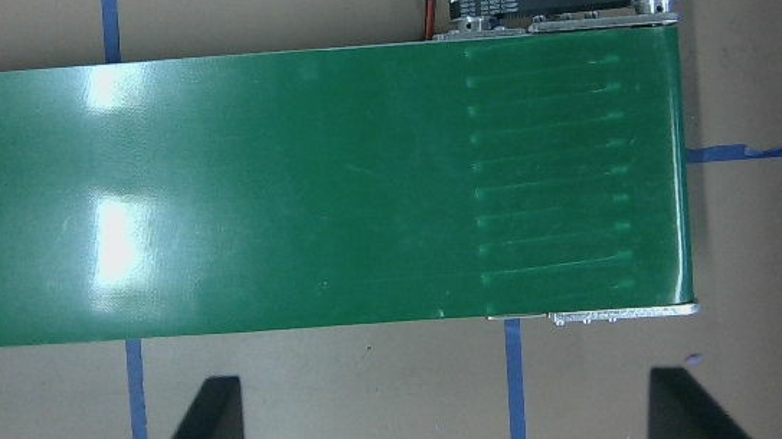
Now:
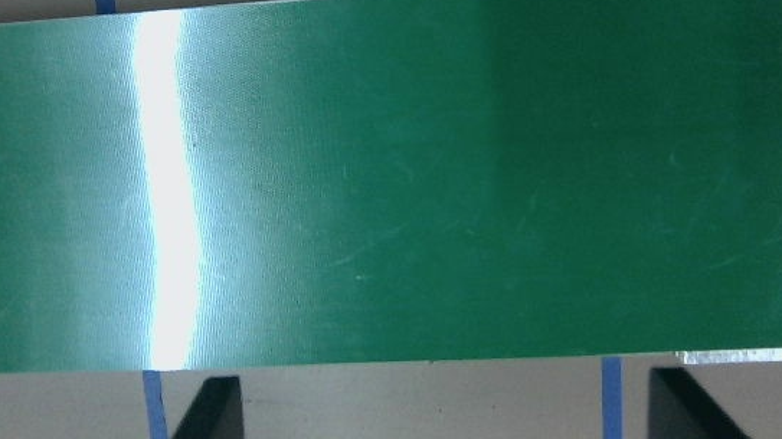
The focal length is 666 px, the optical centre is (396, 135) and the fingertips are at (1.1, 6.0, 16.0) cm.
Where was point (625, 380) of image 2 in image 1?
[525, 359]
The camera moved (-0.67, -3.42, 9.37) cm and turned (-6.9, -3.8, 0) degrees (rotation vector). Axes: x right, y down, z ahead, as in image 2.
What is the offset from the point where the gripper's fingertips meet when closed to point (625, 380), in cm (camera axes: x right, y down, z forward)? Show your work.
In image 1: (525, 359)
Lens distortion: small
With the camera's turn undone = (525, 359) rotated by (6.9, 3.8, 0) degrees = (567, 275)
Shift in y = 275 - 380 = -105 px
Pixels from centre = 275 - 135 = 140 px
Depth = (focal length × move down - pixels from centre × move ahead) / shift = (666 × (-3.42) - 140 × 9.37) / (-105) = (-2277.72 - 1311.8) / (-105) = -3589.52 / (-105) = 34.2 cm
Right of the camera = (x - centre x) × depth / focal length = (625 - 396) × 34.2 / 666 = 11.8 cm
Down from the camera = (y - centre y) × depth / focal length = (380 - 135) × 34.2 / 666 = 12.6 cm
Offset = (right, down, depth) - fingertips = (11.8, 12.6, 34.2) - (1.1, 6.0, 16.0) = (10.7, 6.6, 18.2) cm
Between the fingers? no
